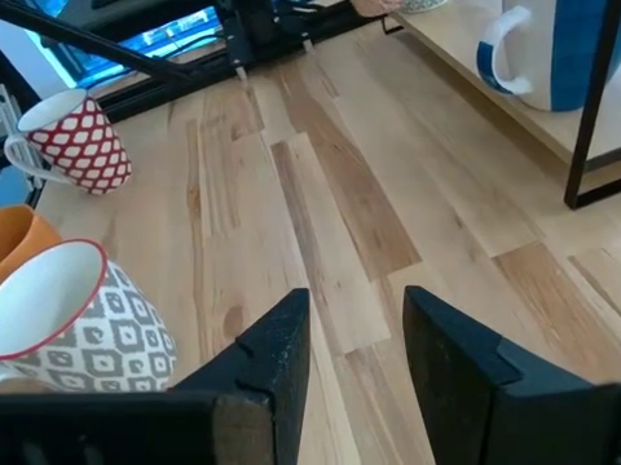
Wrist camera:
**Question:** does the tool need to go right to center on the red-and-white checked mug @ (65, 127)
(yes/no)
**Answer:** No

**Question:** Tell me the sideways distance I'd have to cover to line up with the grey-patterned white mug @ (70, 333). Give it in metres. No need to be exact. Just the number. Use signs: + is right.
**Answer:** -0.15

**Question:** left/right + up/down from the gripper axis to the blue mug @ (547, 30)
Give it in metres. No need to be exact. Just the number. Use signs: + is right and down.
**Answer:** [+0.14, -0.08]

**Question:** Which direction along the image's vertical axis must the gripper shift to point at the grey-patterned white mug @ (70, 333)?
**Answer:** down

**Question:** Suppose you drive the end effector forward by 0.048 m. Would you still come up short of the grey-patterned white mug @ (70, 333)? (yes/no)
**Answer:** Yes

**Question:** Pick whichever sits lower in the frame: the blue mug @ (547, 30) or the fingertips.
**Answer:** The fingertips

